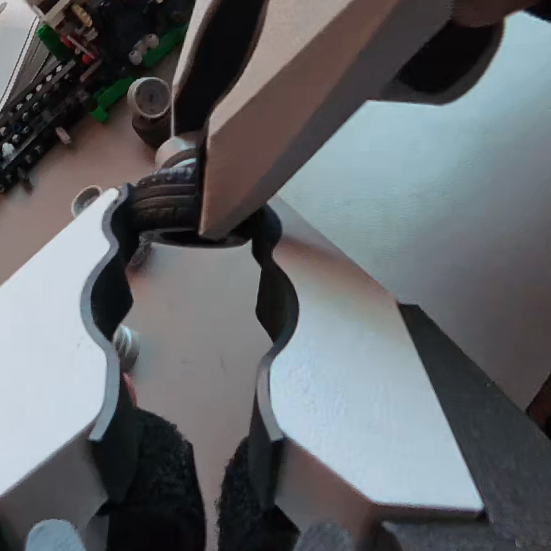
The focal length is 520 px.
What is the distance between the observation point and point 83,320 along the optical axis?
3.41 inches

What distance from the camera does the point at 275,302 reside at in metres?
0.105

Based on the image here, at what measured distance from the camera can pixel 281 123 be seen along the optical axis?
0.313ft

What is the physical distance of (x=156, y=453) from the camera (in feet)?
0.326

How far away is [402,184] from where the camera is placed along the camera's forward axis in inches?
7.22

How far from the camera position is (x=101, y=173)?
0.832 ft

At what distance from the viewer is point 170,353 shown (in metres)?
0.187
